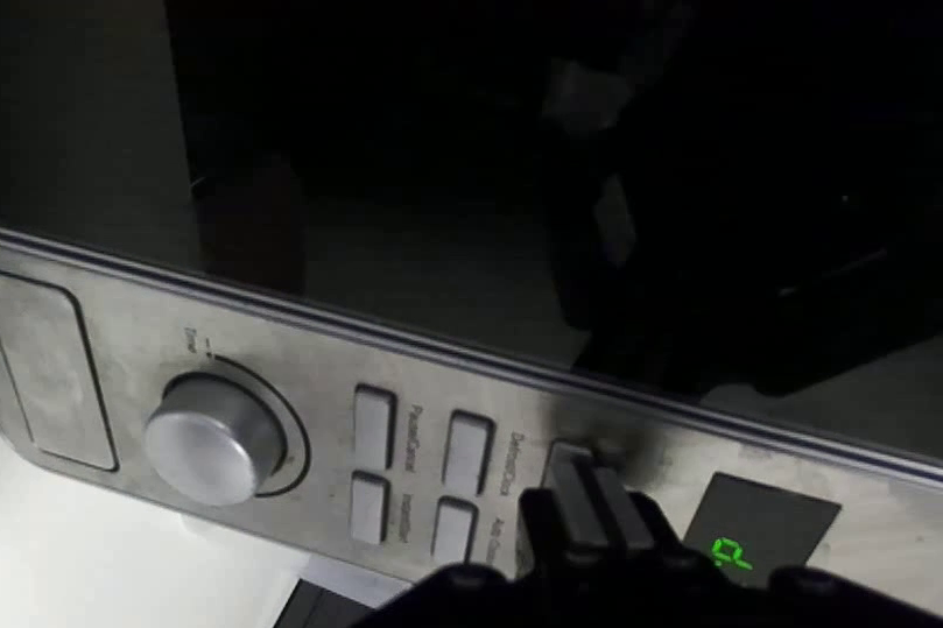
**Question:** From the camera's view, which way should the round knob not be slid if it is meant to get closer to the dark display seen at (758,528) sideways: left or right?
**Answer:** Left

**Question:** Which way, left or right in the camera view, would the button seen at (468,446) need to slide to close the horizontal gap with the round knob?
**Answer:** Left

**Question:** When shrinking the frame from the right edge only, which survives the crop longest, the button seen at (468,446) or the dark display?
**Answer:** The button

